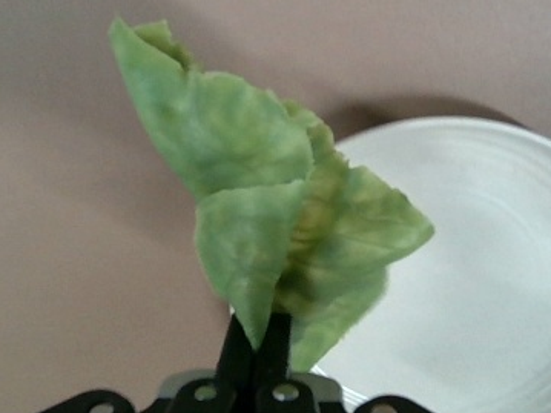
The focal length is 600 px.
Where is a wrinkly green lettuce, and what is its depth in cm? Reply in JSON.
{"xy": [301, 231], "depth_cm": 15.2}
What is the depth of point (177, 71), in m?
0.142
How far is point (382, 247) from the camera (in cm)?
15.2
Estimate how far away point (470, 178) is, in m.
0.276
